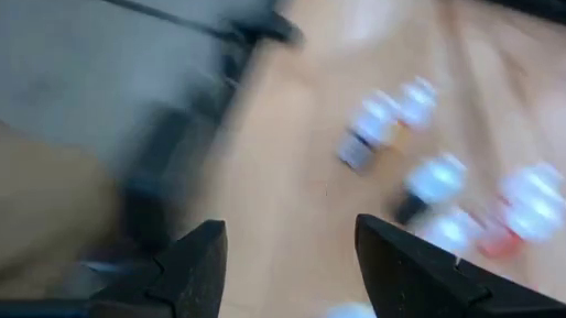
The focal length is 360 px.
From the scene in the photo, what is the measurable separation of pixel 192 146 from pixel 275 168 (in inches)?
3.09

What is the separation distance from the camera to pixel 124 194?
118mm

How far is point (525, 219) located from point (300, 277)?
4.48 inches

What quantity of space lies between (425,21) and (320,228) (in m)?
0.295

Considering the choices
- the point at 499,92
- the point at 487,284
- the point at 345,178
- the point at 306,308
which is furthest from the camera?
the point at 499,92

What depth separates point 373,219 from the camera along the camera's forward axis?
10.4 cm

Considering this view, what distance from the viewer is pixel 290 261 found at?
168mm

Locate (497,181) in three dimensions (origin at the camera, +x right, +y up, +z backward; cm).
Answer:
(14.1, -1.5, -24.5)

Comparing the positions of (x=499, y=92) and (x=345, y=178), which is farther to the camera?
(x=499, y=92)

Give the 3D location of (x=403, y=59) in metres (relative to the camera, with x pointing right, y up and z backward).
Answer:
(0.104, 0.086, -0.320)

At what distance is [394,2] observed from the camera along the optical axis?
0.395m

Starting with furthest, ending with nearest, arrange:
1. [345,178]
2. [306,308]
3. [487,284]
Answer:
[345,178]
[306,308]
[487,284]

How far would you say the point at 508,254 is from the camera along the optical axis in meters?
0.205

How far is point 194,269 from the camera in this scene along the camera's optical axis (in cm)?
6.8

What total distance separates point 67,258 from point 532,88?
0.392 metres

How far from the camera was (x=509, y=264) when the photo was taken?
7.93 inches

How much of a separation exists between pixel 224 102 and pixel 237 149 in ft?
0.133

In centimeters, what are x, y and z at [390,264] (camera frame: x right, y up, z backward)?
(2.5, -2.5, -8.6)

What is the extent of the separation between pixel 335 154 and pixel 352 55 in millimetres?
120

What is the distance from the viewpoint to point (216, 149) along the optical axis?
0.202 meters

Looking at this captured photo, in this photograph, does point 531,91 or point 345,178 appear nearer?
point 345,178

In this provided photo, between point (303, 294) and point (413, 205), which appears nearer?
point (303, 294)

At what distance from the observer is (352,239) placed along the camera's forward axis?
0.186 meters
